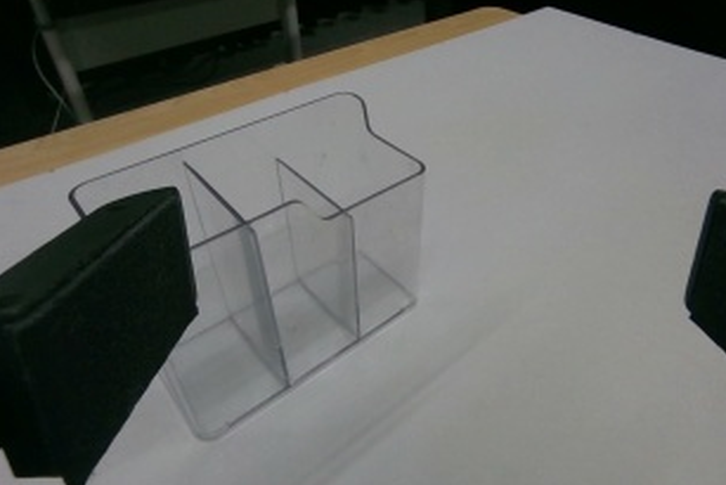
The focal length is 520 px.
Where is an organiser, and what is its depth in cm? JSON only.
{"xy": [299, 188], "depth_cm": 23.4}
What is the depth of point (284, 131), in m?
0.241
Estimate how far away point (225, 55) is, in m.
2.235
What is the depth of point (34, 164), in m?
0.415
